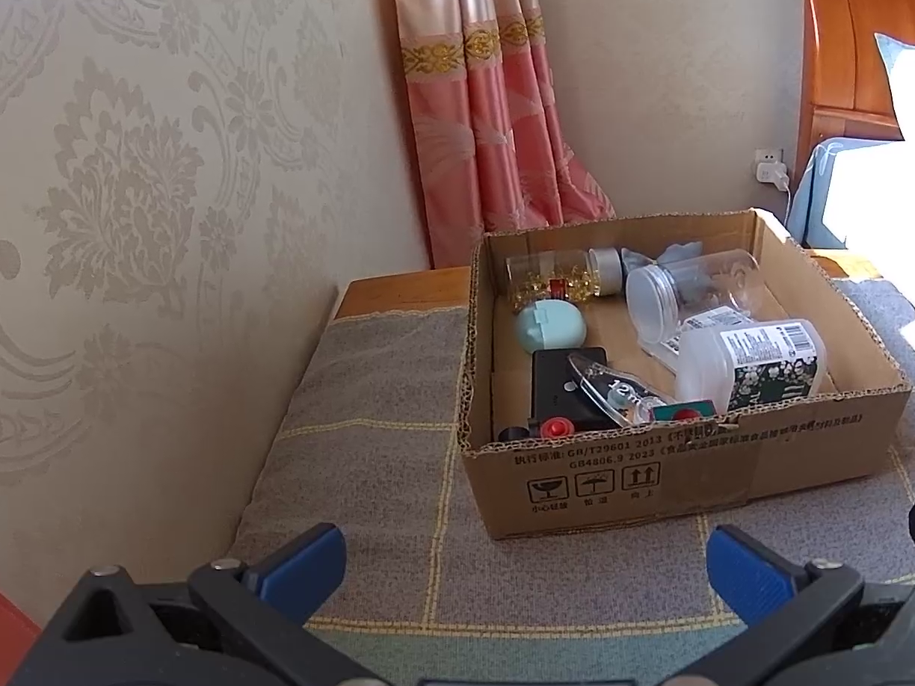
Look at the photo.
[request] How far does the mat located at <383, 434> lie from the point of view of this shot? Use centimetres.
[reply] Approx. 37.6cm.
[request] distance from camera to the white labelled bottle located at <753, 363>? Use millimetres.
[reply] Approx. 289mm.
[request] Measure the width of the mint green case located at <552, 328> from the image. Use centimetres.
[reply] Approx. 5.1cm.
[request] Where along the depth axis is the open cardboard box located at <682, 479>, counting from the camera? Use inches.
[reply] Approx. 11.2in.
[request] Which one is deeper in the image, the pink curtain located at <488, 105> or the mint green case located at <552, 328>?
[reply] The pink curtain.
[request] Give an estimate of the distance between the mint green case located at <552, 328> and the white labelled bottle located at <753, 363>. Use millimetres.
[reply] Approx. 154mm.
